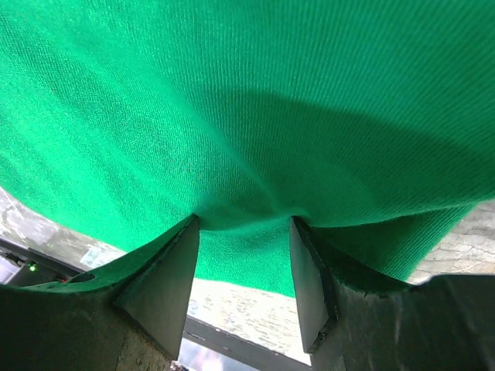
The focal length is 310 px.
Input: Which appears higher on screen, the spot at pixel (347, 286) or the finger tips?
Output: the finger tips
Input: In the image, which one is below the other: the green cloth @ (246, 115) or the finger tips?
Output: the finger tips
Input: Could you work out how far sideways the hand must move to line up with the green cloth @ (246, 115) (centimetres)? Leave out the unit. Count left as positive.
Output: -0.3
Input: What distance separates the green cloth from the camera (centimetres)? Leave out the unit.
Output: 9.6
